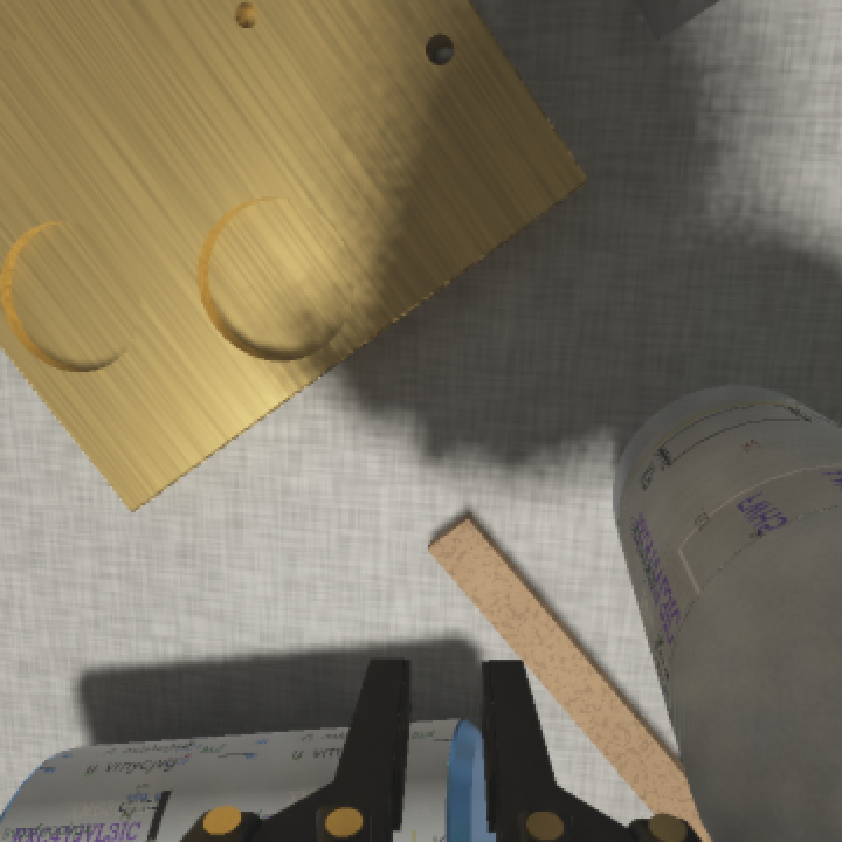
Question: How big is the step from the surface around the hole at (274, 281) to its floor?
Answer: 6 millimetres

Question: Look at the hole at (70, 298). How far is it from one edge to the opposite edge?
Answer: 38 millimetres

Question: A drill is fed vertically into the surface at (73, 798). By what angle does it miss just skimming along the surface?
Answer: 15°

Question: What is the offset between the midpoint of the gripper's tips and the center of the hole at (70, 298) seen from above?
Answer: 120 millimetres

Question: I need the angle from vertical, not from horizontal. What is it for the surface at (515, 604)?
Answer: 90°

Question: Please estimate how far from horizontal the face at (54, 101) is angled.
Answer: 0°

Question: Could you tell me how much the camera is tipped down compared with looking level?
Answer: 74°

